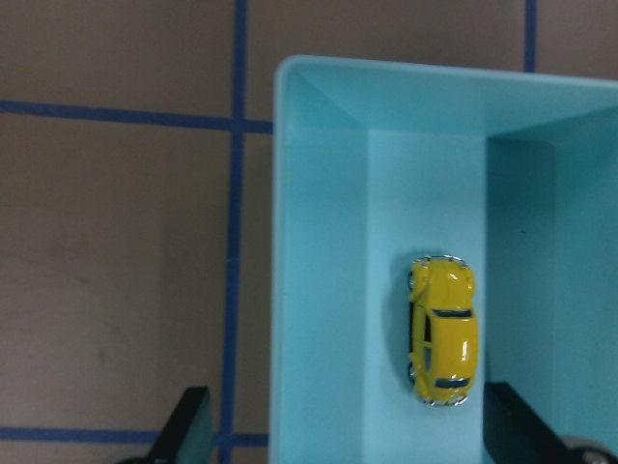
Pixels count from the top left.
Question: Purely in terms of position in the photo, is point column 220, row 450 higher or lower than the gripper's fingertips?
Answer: Point column 220, row 450 is lower in the photo.

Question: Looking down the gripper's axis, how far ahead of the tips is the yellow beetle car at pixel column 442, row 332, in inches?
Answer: About 5.7 inches along the axis.

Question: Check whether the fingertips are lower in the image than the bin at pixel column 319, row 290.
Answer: Yes.

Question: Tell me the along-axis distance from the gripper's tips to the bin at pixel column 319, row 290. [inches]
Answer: About 7.2 inches.

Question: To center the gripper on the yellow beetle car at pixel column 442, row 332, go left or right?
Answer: Right, judging by the image.

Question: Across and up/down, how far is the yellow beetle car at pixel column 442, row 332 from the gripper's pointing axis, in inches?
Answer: Go 3.1 inches right and 0.9 inches down.

